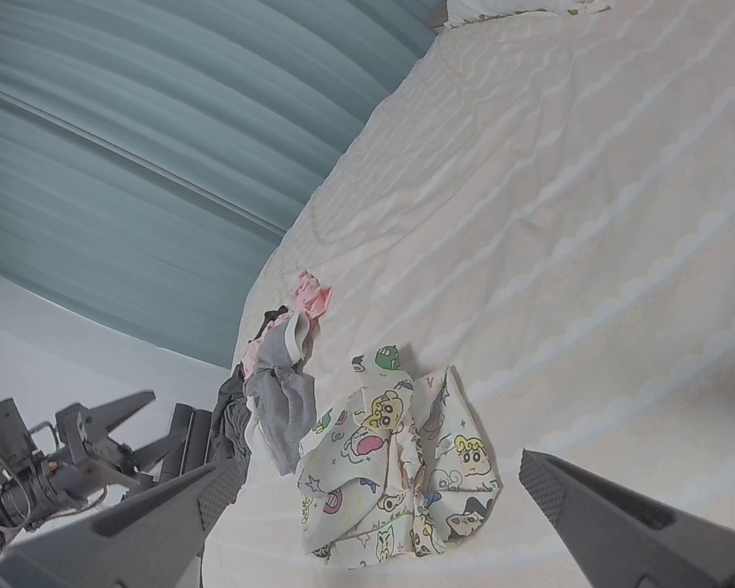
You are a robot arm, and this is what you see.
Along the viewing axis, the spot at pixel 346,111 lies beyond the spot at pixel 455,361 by 101.9cm.
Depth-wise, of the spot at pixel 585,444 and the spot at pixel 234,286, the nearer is the spot at pixel 585,444.
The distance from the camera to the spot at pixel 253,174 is 149.9cm.
